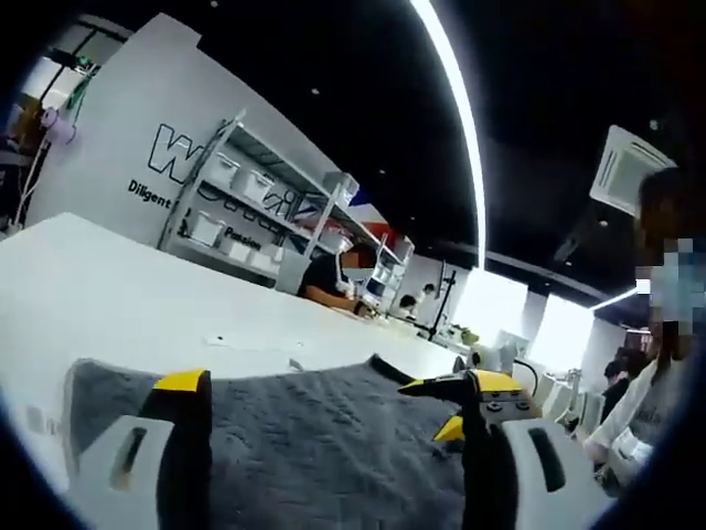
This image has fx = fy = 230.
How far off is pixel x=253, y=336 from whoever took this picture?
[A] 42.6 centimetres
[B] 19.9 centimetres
A

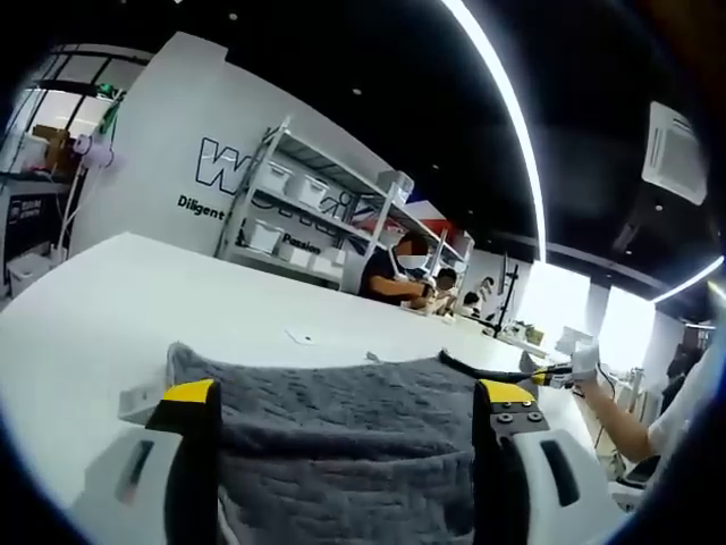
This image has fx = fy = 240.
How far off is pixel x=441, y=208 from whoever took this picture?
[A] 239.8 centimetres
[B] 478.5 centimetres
B

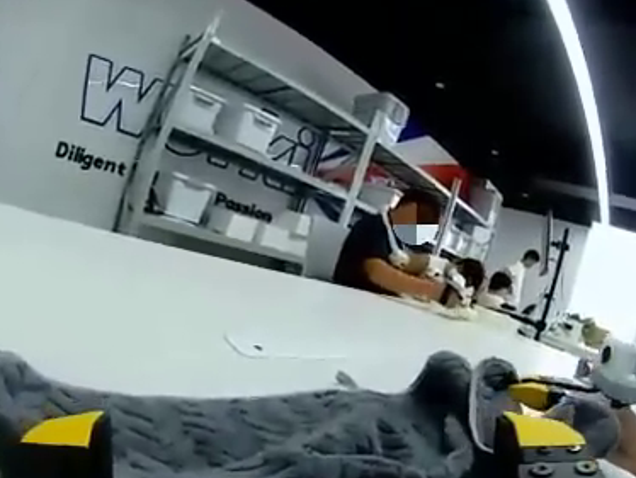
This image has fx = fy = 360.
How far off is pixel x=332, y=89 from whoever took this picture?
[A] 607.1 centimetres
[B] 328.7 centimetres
B

